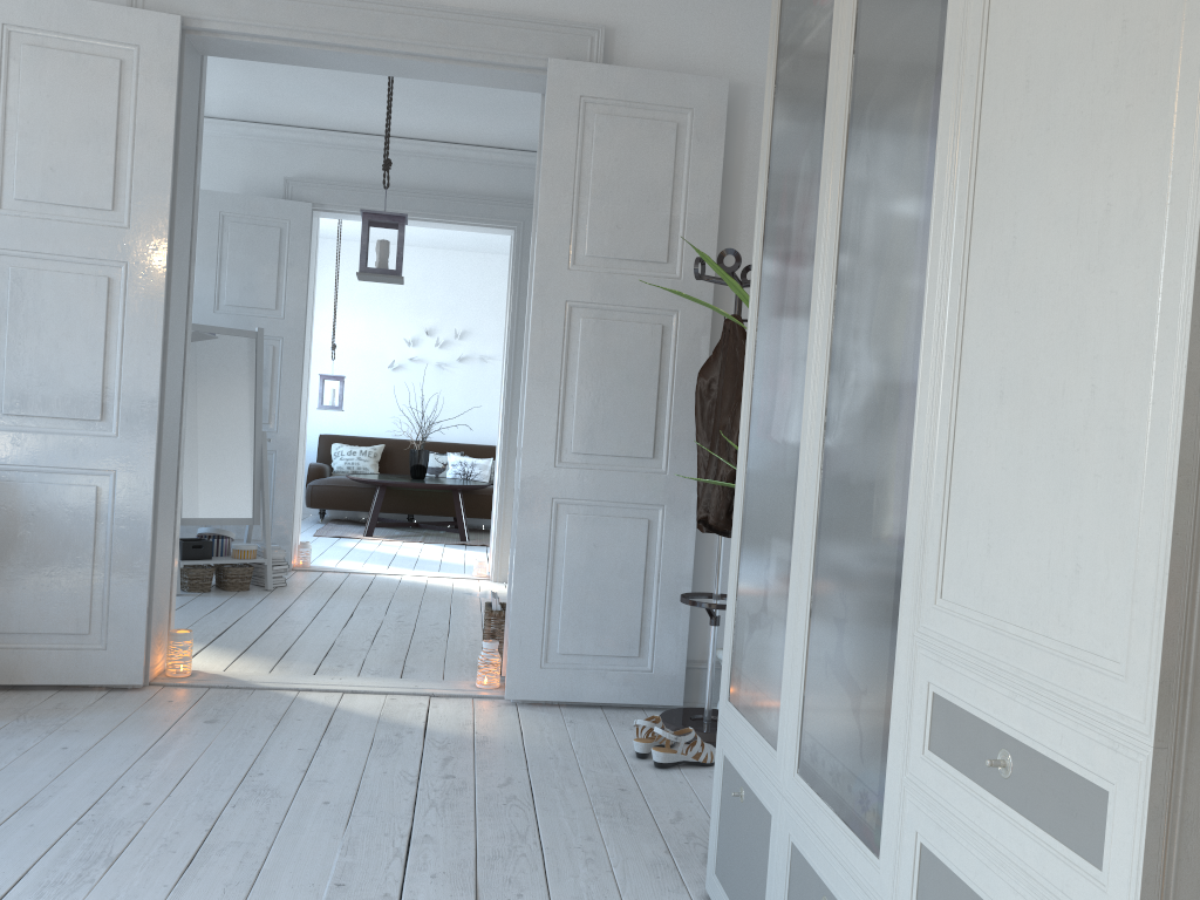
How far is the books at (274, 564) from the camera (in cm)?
607.3
